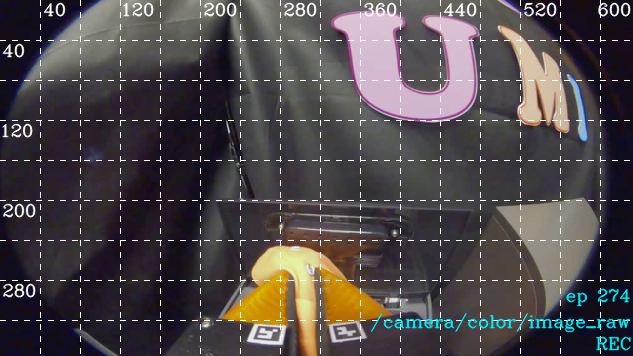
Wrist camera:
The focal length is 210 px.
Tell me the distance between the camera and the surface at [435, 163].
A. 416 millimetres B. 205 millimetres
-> A.
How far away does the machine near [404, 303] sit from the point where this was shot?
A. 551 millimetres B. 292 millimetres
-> B.
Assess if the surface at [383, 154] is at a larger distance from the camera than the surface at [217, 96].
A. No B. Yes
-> B.
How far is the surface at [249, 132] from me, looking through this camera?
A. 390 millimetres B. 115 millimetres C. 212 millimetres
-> A.
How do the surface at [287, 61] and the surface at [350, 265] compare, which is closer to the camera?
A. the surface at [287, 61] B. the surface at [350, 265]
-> B.
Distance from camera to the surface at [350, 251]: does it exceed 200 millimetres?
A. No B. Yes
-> B.
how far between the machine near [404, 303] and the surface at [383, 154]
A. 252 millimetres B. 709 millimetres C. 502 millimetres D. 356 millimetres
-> D.
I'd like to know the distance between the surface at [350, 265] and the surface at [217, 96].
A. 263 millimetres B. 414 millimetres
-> B.
